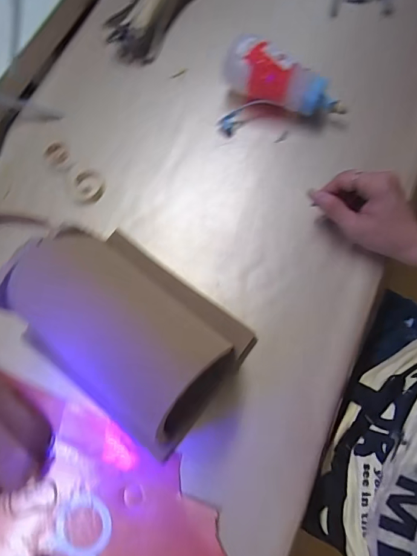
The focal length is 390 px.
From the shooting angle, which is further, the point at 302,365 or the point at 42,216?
the point at 42,216

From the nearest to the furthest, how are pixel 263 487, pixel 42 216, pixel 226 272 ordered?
pixel 263 487 → pixel 226 272 → pixel 42 216

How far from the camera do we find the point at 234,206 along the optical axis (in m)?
0.47

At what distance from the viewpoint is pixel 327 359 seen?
0.40m

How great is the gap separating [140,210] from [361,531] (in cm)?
40.8

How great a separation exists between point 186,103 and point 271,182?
0.17m

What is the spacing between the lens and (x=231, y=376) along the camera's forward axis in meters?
0.41

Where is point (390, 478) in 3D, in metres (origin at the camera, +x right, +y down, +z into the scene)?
(0.118, 0.130, 0.251)

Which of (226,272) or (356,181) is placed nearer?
(356,181)

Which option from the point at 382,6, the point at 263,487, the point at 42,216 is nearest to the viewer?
the point at 263,487

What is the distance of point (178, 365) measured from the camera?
1.308 ft

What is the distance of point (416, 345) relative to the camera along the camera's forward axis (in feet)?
1.41

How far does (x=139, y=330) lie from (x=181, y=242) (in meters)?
0.12

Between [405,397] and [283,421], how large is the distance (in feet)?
0.39

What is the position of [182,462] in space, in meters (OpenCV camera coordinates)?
(-0.026, 0.184, 0.386)

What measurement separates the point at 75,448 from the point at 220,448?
0.494 feet

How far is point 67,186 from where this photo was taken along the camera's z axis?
0.49m

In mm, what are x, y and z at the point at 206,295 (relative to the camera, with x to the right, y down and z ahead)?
(-2, 20, 431)

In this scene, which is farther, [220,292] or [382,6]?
[382,6]

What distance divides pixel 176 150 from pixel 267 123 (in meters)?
0.12

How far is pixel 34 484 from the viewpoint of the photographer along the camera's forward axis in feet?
1.28

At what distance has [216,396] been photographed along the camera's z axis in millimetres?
402

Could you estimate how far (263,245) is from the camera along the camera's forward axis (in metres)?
0.45
